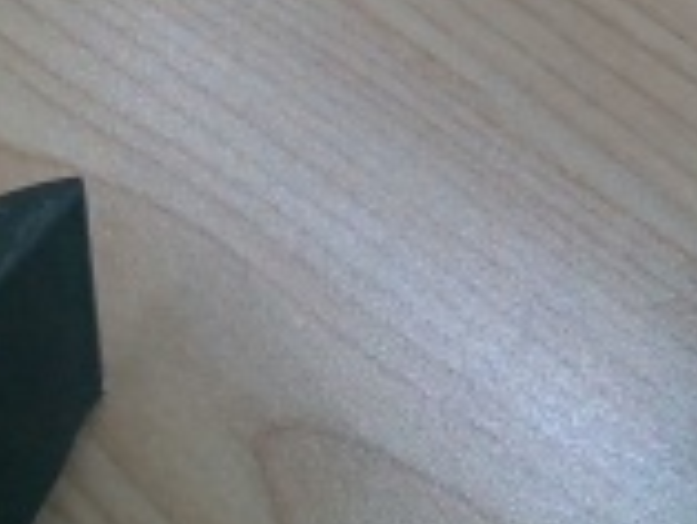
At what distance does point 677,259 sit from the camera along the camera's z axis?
108mm

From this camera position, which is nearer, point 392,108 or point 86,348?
point 86,348

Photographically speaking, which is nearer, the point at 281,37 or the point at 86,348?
the point at 86,348

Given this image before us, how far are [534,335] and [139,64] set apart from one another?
0.06 m

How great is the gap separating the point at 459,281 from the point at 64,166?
0.05 meters

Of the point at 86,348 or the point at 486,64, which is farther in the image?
the point at 486,64

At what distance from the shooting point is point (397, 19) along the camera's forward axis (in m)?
0.12

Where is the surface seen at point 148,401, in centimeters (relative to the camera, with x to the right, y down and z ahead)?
(-2.1, 1.4, 10.3)

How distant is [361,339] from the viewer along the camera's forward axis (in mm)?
105

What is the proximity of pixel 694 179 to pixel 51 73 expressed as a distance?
0.08 metres

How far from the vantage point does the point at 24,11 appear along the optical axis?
0.411 feet

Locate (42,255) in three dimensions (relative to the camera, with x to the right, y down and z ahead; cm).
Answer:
(-2.4, -0.1, 7.8)

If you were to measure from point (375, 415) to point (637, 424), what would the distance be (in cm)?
2.7

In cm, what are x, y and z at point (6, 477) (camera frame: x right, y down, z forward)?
(-2.5, 1.6, 7.4)

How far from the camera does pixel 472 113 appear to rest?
4.59 inches

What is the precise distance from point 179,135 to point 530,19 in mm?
47

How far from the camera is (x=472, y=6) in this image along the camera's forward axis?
0.404 feet

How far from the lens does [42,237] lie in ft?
0.26

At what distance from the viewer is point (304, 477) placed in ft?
0.33

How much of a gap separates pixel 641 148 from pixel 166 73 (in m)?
0.06

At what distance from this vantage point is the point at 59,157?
0.12 m
